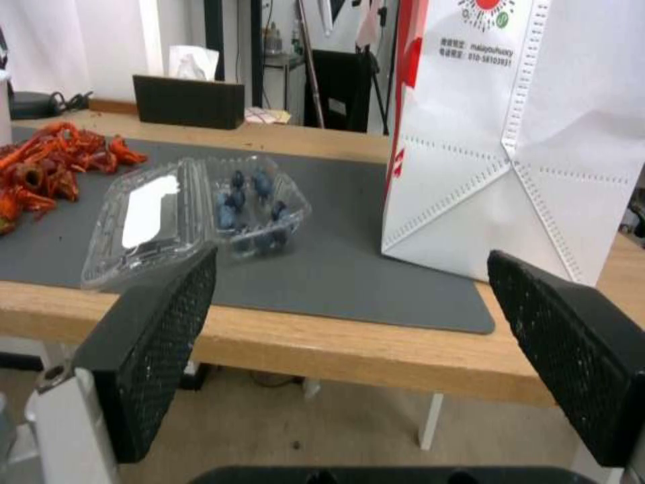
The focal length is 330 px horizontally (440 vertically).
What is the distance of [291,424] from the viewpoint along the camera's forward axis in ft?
3.62

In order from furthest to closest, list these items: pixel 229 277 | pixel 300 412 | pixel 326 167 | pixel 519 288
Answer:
pixel 300 412 → pixel 326 167 → pixel 229 277 → pixel 519 288

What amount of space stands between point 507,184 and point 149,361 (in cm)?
30.4

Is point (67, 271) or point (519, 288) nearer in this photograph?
point (519, 288)

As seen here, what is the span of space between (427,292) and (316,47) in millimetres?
2651

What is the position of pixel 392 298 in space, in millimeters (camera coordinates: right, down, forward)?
(62, 37, 298)

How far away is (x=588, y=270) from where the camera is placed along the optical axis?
1.008 feet

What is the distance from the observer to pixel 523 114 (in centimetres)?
27.3

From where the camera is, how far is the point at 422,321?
27.6 centimetres

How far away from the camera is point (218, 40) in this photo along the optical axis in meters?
0.94

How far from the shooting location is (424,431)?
1.06m

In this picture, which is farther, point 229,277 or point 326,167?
point 326,167

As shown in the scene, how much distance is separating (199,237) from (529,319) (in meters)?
0.27

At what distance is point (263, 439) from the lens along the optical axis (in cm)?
105.5

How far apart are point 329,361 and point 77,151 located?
461 mm

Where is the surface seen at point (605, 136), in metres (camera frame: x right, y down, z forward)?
(0.232, -0.068, 0.267)

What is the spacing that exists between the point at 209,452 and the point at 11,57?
97.4 centimetres

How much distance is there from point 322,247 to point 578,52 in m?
0.26

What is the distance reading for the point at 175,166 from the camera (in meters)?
0.44

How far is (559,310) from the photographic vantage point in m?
0.09

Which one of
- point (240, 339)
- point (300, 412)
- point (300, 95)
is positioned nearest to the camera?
point (240, 339)

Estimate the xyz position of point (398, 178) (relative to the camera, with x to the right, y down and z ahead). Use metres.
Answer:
(0.072, -0.049, 0.318)

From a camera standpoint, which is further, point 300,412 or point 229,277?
point 300,412
